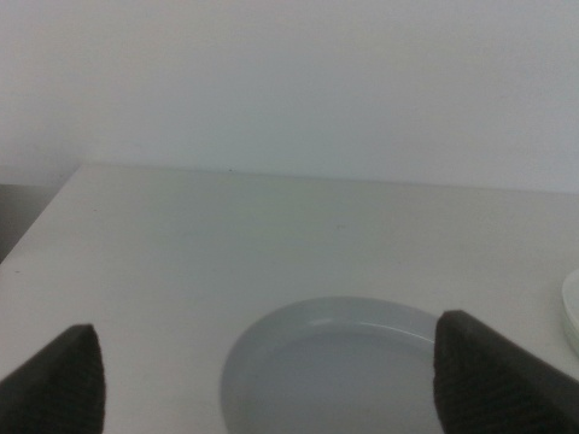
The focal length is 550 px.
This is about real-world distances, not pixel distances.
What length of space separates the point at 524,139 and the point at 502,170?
0.136 ft

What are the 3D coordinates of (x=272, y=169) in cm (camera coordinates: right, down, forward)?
(-2.0, -5.6, 63.7)

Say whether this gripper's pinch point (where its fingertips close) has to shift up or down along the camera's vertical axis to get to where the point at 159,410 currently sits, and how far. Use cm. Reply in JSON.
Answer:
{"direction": "down", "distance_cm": 8.1}

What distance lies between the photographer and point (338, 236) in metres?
0.524

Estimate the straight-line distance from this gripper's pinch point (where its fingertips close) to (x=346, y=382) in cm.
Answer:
24.5

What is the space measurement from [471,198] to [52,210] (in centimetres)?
45.2

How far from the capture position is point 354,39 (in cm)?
57.0

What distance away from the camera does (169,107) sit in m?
0.599

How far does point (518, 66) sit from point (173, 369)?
1.547 ft

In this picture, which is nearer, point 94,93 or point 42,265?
point 42,265

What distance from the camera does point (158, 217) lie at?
52.8cm

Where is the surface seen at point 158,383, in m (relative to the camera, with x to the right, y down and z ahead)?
(-0.080, 0.103, 0.332)

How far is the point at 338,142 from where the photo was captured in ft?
2.048

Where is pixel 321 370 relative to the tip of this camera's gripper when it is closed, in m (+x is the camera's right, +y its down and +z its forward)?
(0.024, 0.069, 0.238)

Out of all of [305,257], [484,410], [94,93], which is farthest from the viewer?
[94,93]

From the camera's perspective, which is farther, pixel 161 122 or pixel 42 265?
pixel 161 122

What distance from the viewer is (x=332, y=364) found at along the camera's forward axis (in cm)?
36.3

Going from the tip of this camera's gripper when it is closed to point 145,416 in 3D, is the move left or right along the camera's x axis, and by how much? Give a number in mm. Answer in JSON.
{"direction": "left", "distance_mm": 79}

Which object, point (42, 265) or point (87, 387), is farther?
point (42, 265)

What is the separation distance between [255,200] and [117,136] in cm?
17.9

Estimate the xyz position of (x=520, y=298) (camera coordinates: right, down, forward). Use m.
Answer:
(0.186, 0.066, 0.456)

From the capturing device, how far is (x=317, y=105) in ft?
1.975

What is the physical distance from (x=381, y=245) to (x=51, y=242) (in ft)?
0.981

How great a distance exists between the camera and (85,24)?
55.6cm

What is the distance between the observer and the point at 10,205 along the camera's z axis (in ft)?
2.135

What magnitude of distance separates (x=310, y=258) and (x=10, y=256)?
25.4cm

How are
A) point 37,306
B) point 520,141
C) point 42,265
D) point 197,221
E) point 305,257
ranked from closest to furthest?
point 37,306
point 42,265
point 305,257
point 197,221
point 520,141
